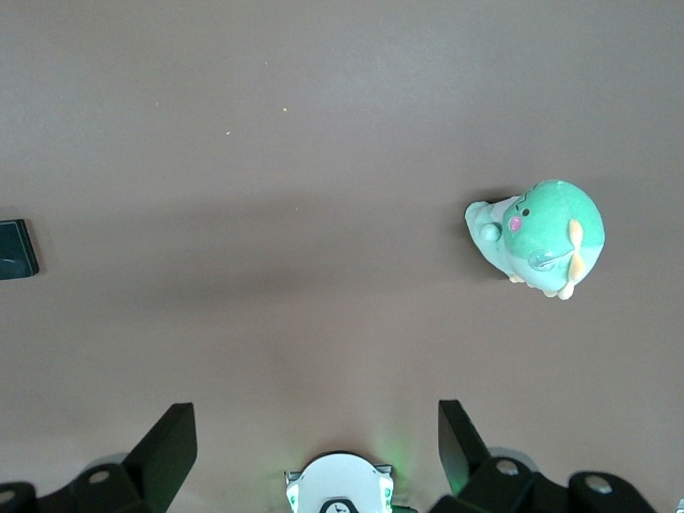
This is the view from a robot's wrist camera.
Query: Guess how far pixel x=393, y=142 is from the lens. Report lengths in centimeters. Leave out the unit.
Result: 56.5
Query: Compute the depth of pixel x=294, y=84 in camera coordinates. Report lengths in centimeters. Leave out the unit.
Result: 54.0
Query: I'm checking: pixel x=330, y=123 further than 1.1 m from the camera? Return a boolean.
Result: false
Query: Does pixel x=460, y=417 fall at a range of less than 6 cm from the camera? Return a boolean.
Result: false
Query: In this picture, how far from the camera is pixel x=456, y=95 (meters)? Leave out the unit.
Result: 0.550
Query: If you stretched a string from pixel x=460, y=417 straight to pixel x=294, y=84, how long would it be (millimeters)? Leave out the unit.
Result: 504
